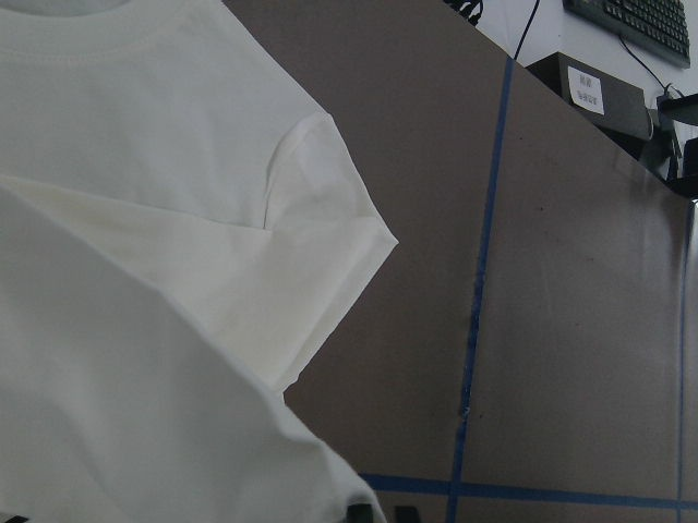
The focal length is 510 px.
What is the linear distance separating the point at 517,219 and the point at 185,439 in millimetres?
383

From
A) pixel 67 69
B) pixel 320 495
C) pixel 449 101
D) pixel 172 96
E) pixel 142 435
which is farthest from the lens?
pixel 449 101

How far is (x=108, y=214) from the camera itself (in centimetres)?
26.9

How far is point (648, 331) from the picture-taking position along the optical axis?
24.15 inches

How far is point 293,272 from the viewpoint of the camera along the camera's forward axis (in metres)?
0.329

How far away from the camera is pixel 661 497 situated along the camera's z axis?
0.585 metres

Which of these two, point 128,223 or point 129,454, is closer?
point 129,454

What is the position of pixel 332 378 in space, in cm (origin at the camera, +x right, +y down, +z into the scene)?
(-1.2, 7.6, 33.8)

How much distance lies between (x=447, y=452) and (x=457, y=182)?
0.728 ft

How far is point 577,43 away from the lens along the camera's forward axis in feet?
2.603

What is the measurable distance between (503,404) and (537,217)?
18.7 cm

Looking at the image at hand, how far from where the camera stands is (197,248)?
0.295 metres

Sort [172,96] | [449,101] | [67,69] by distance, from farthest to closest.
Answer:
[449,101], [172,96], [67,69]

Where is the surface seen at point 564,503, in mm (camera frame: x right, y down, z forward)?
(201, 225, 474)

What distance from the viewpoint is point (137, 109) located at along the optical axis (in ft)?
0.932

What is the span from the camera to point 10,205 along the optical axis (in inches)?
8.93

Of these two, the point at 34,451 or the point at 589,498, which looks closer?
the point at 34,451

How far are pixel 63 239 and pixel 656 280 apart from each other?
0.664 metres

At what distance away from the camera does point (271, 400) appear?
185 millimetres

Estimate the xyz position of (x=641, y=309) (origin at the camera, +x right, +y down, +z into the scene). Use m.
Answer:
(0.351, 0.055, 0.608)

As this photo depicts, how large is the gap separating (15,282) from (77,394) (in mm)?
57

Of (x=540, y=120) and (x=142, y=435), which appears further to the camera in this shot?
(x=540, y=120)

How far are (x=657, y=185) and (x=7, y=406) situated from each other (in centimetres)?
74.0
